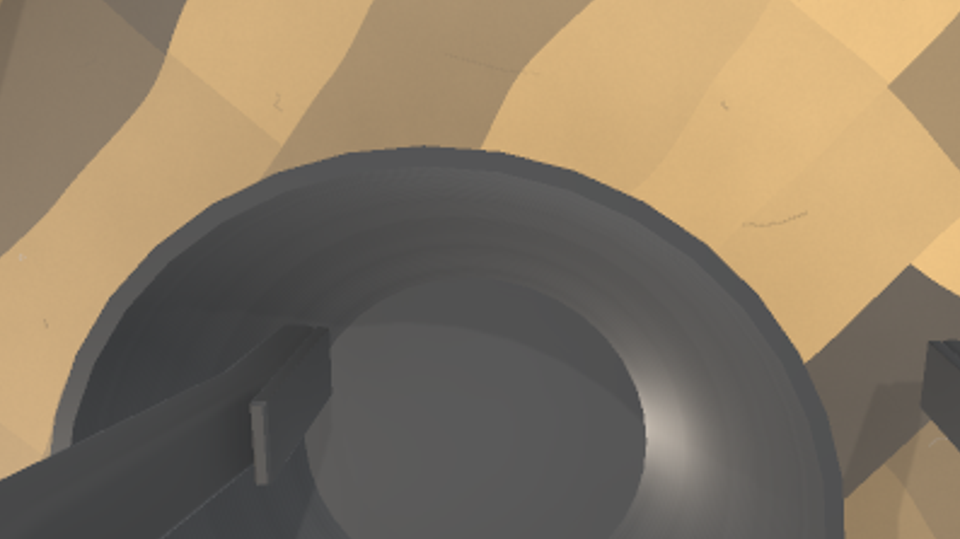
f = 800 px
Q: Please estimate how far the bowl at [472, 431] lies ahead of the gripper tips along its pointing axis. Report lengths in millimeters. No need to be exact. Tell me briefly.
A: Approximately 10 mm.
Q: Would lining up on the bowl mean heading right?
A: No
Q: State the lateral offset of pixel [900, 165] with respect to the gripper tips. Report lengths in millimeters. No need to be exact. Tell me briefly.
A: Maybe 52 mm right.
